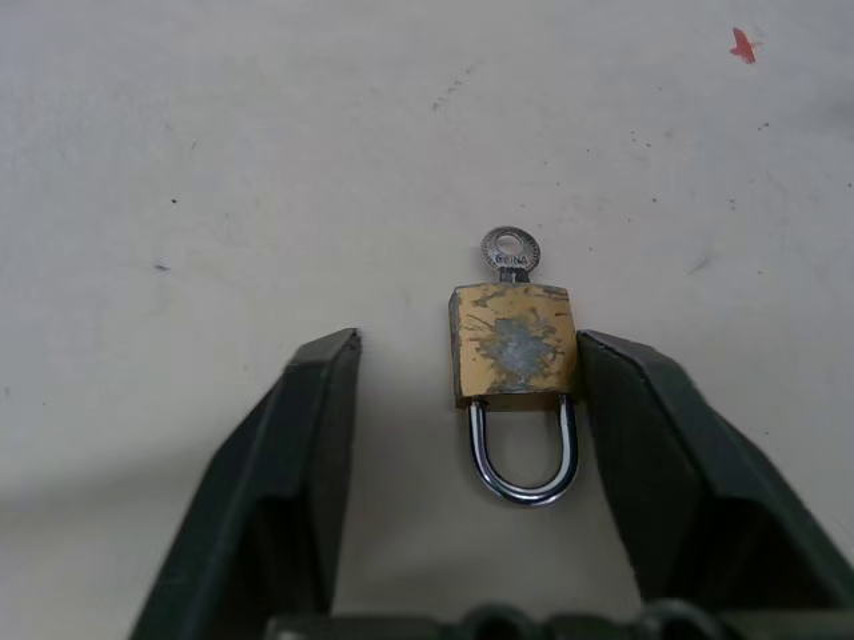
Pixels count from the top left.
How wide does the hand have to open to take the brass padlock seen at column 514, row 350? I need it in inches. About 0.9 inches across.
